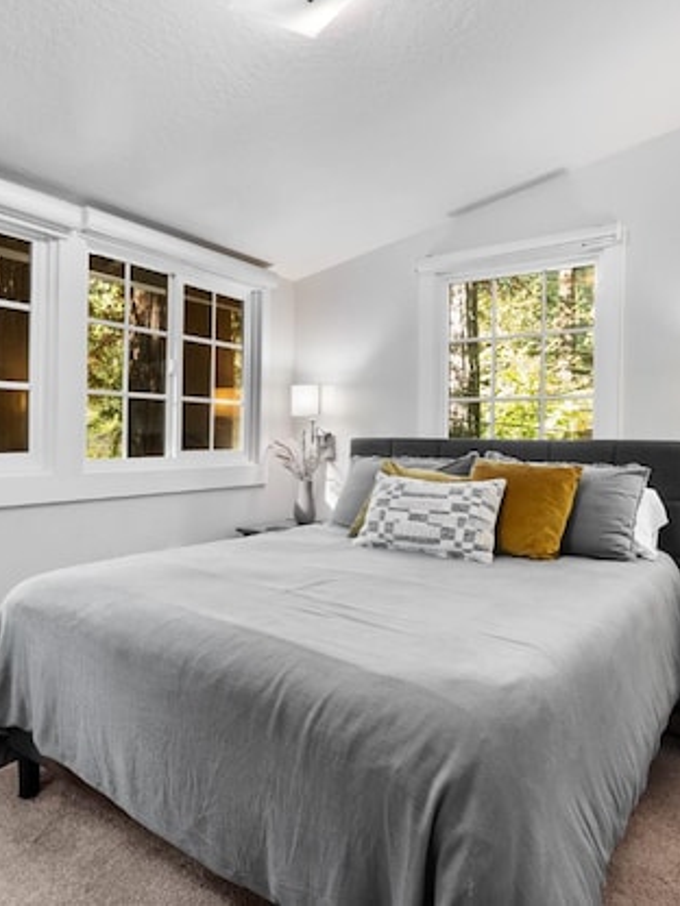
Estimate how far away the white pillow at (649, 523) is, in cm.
269.7
